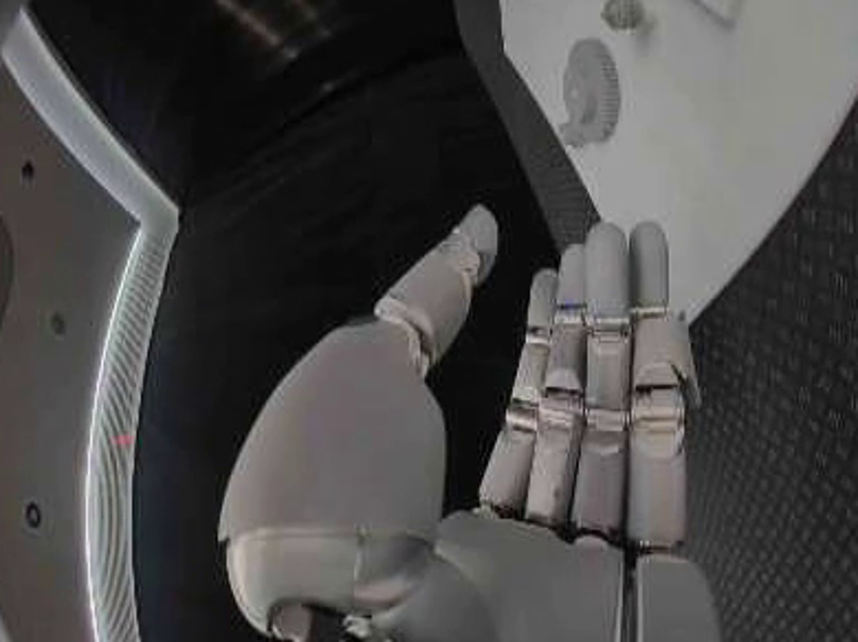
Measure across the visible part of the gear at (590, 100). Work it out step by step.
Real size ≈ 6.2 cm
Edge pixels: (586, 143), (597, 38)
Size in the image = √((597 - 586)² + (143 - 38)²) = 106 px
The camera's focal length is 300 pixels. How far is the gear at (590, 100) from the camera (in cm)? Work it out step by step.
Depth = focal length · real size / size in the image = 300 · 6.2 / 106 = 17.5 cm
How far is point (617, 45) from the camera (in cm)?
13.7
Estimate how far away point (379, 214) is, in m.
0.902
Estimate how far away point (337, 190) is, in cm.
95.8
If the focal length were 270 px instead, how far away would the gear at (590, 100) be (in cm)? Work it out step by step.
Depth = focal length · real size / size in the image = 270 · 6.2 / 106 = 15.8 cm
